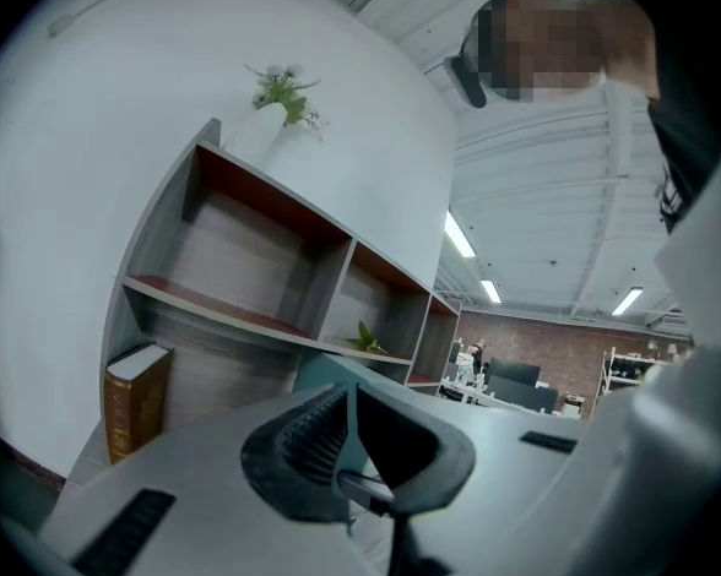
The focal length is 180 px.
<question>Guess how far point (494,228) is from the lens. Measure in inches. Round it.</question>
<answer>~87 in</answer>
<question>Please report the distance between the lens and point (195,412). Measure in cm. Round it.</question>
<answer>~26 cm</answer>
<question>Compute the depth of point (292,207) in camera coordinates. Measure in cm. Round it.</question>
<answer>~29 cm</answer>
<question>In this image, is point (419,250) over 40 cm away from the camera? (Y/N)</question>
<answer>Y</answer>
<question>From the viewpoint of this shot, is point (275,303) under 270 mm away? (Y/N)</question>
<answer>N</answer>
